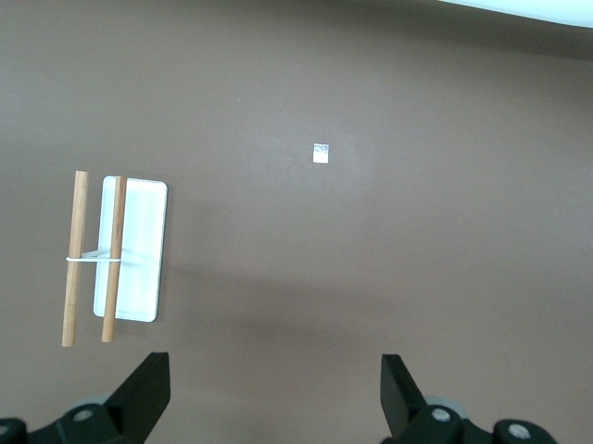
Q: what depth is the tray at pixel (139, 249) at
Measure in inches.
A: 23.8 inches or so.
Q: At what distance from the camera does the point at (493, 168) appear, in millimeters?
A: About 602 millimeters from the camera.
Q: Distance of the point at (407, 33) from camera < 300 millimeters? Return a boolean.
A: False
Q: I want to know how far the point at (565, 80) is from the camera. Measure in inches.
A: 23.3 inches.
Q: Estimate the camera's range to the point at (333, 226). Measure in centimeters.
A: The camera is 60.8 centimeters from the point at (333, 226).
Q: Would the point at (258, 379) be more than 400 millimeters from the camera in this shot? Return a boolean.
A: True
